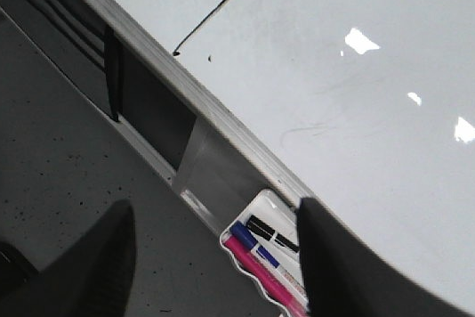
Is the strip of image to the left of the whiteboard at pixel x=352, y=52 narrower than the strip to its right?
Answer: no
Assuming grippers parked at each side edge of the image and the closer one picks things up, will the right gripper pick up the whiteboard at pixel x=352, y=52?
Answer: yes
